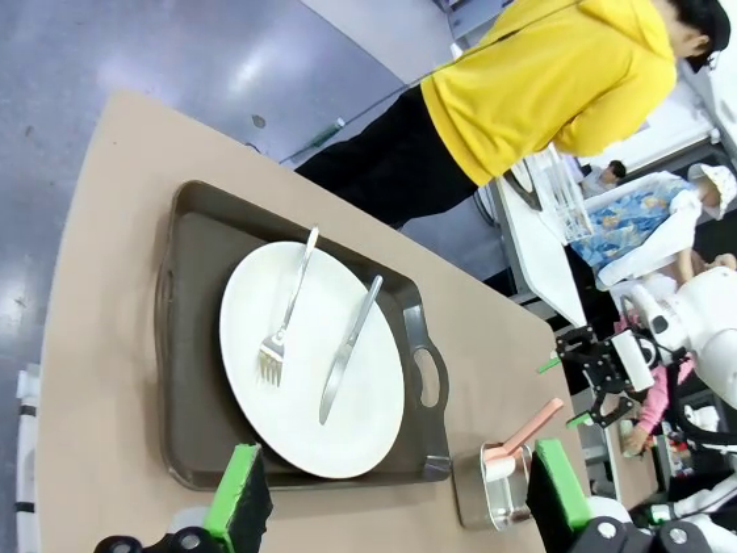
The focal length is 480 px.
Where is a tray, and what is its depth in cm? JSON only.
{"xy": [216, 229], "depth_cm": 45.7}
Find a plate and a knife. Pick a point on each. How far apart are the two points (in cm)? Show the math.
Plate: at (344, 447), depth: about 47.6 cm
Knife: at (342, 357), depth: about 52.3 cm
Gap in the image plane: about 8.9 cm
Depth gap = 52.3 - 47.6 = 4.7 cm
Distance = sqrt(gap in the image plane^2 + depth gap^2) = sqrt(8.9^2 + 4.7^2) = 10.1 cm
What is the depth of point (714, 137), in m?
4.077
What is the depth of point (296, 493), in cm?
42.8
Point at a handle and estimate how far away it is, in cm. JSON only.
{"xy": [315, 230], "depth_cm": 52.1}
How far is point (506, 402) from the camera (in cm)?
86.0
